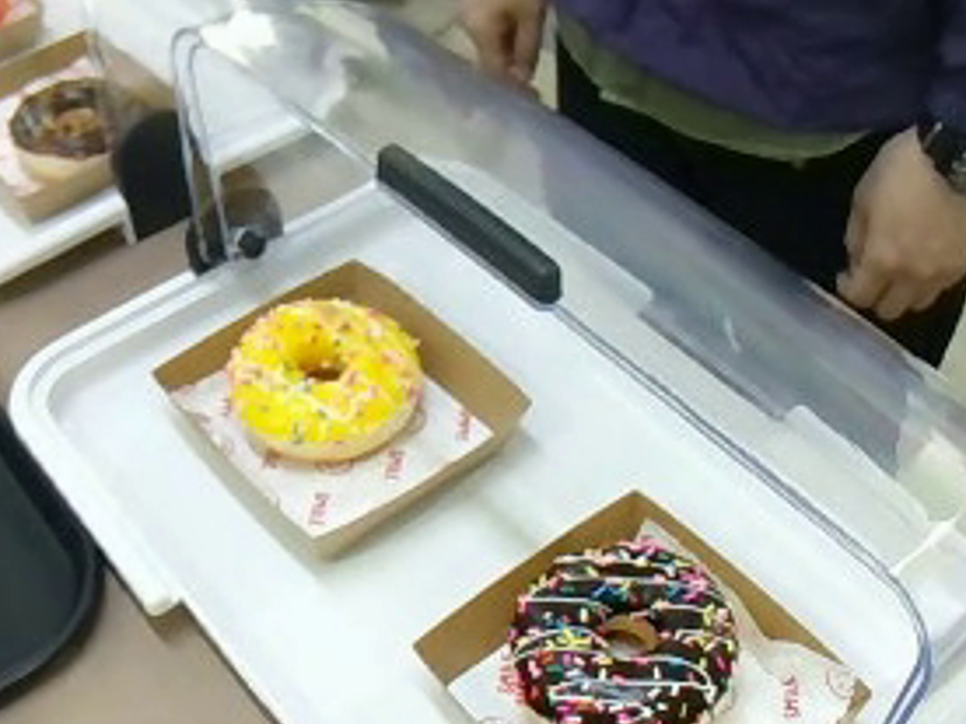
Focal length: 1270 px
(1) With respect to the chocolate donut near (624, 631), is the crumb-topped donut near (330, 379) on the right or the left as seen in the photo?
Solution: Left.
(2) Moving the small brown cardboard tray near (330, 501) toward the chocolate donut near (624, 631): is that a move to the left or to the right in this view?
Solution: Right.
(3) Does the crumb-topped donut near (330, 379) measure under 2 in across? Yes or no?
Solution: No.
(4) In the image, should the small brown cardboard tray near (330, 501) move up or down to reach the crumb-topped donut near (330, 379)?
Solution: Up.
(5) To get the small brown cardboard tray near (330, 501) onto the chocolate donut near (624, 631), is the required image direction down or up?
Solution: Down.
